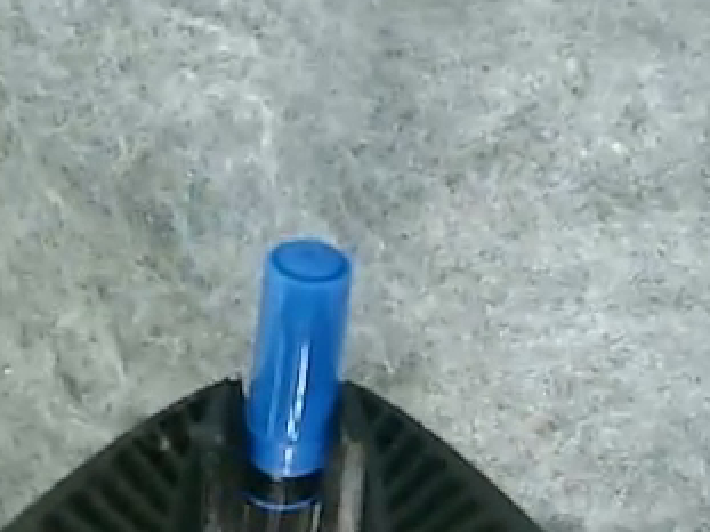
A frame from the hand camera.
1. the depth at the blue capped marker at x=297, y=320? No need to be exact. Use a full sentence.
The camera is separated from the blue capped marker at x=297, y=320 by 0.12 m.
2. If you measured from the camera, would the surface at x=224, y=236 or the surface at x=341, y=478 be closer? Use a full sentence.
For the surface at x=224, y=236 versus the surface at x=341, y=478, closer to the camera is the surface at x=341, y=478.
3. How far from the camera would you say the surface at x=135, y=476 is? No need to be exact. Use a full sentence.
The distance from the camera to the surface at x=135, y=476 comes out to 0.11 m.
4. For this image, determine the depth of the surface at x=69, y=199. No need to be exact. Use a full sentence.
In camera coordinates, the surface at x=69, y=199 has a depth of 0.20 m.
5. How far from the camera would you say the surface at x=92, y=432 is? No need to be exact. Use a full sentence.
The camera sees the surface at x=92, y=432 at a depth of 0.22 m.
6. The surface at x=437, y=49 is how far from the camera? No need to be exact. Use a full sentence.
The surface at x=437, y=49 appears at a camera distance of 0.19 m.
